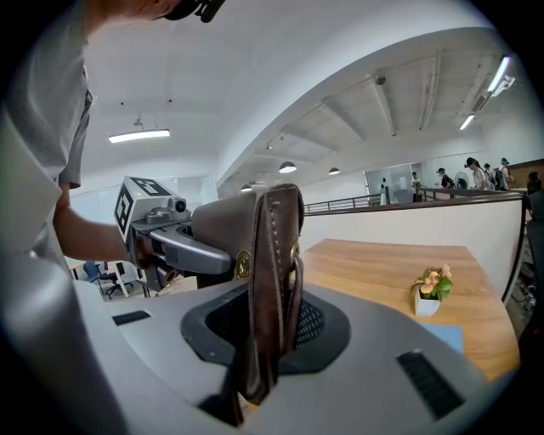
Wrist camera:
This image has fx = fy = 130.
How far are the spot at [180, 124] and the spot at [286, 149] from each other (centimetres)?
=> 395 cm
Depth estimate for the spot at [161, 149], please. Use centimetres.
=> 260 cm
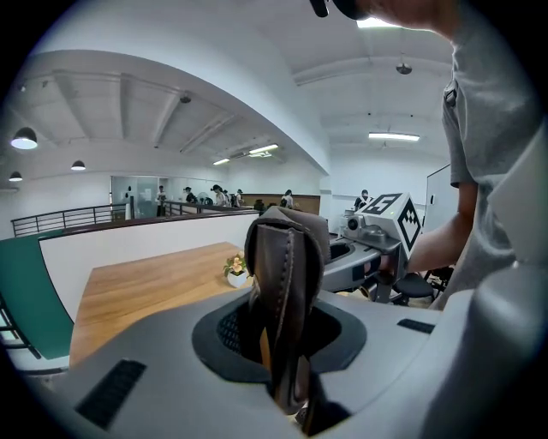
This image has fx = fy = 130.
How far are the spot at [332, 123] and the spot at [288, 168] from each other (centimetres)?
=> 247 cm
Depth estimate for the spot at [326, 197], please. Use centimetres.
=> 423 cm
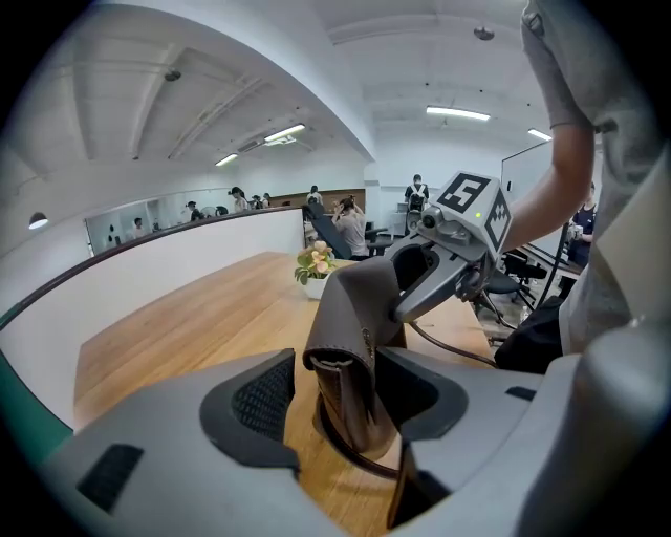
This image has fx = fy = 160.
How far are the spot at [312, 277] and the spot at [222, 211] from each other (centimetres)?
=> 245 cm
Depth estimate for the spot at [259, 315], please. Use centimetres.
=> 38 cm
